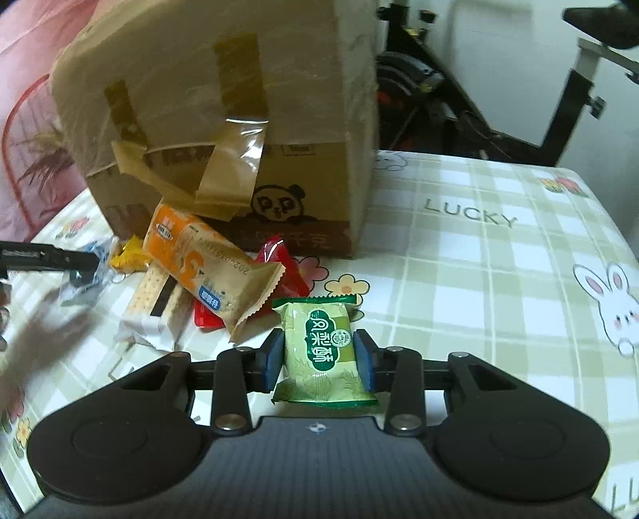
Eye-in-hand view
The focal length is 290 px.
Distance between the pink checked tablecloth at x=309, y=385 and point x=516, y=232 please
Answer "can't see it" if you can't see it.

can't see it

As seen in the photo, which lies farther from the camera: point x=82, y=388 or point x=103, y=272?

Point x=103, y=272

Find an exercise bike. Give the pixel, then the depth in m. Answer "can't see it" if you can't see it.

x=454, y=94, 0.693 metres

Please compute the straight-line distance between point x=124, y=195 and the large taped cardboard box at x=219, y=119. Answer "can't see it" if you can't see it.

0.151 metres

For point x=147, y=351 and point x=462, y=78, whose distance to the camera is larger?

Point x=462, y=78

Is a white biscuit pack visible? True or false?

True

